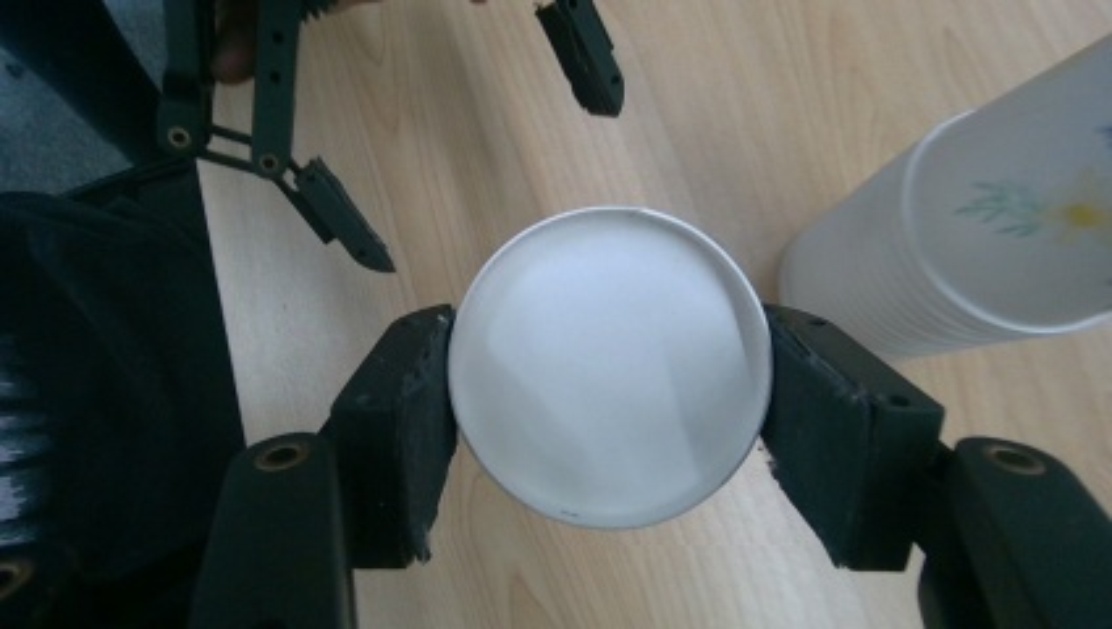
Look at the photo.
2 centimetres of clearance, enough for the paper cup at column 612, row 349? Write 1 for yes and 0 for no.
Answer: 0
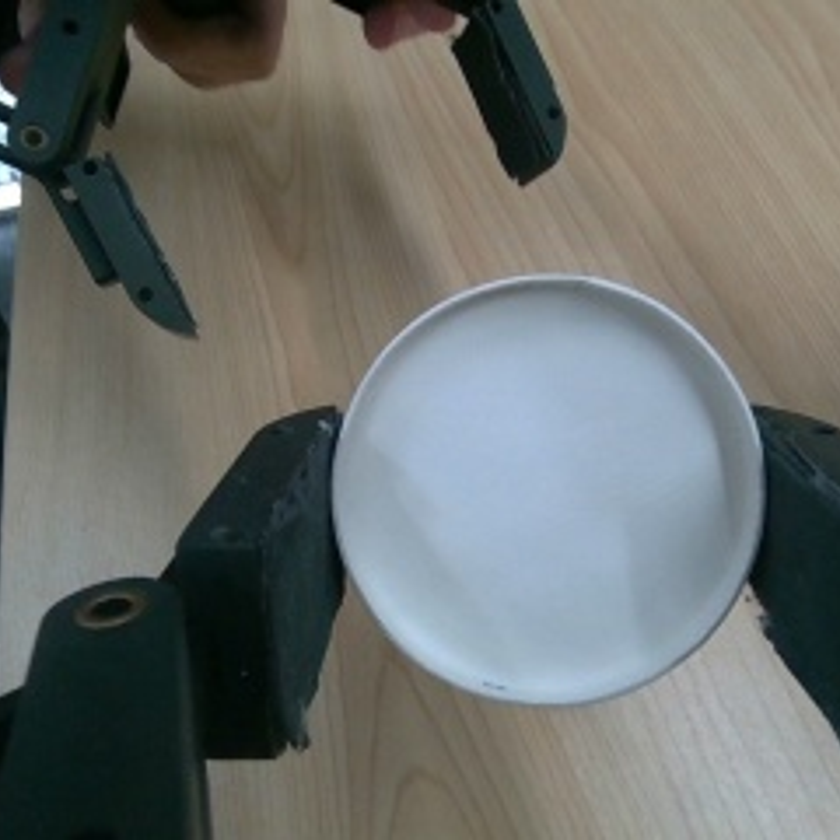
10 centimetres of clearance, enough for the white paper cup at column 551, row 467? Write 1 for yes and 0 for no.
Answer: 1
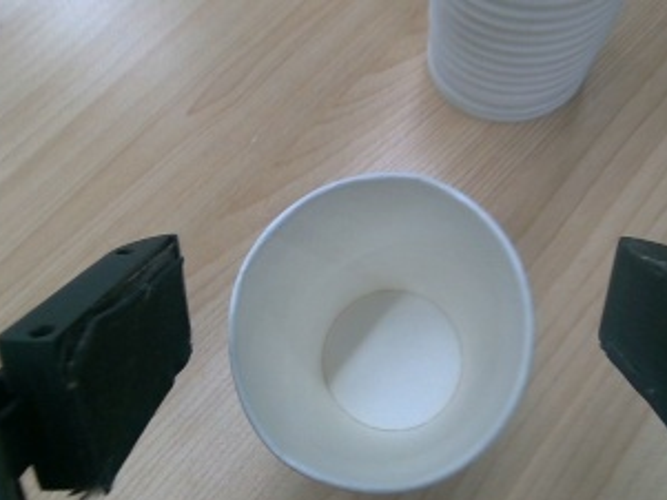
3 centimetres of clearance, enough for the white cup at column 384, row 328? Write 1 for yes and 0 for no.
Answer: 0
